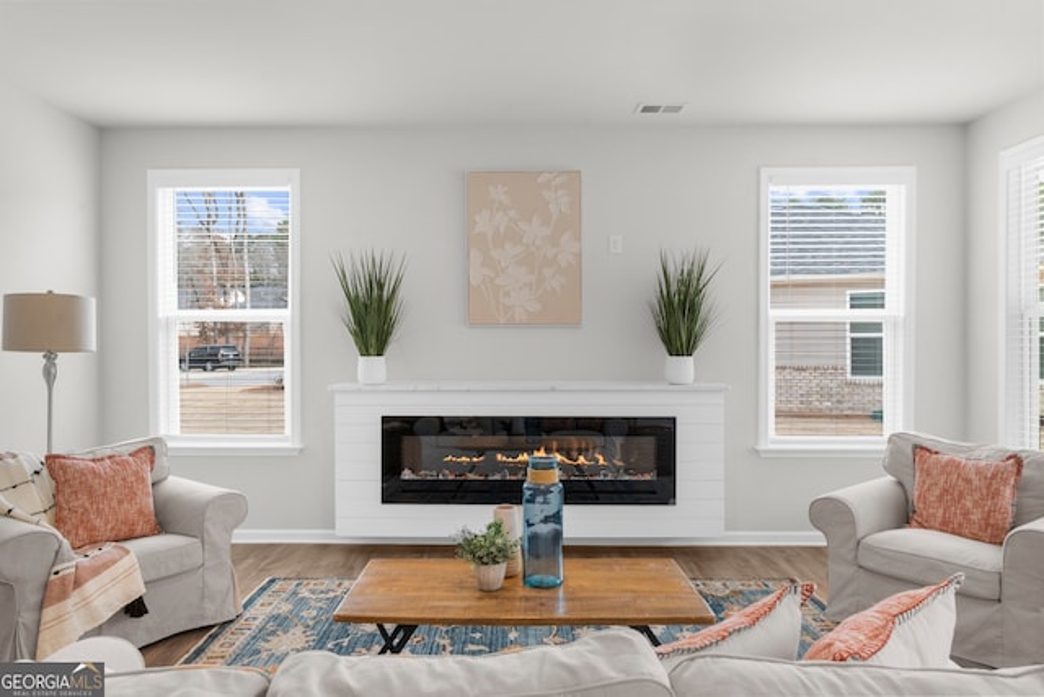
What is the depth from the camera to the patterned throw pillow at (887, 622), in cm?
119.1
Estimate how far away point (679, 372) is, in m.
4.422
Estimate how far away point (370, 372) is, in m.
4.449
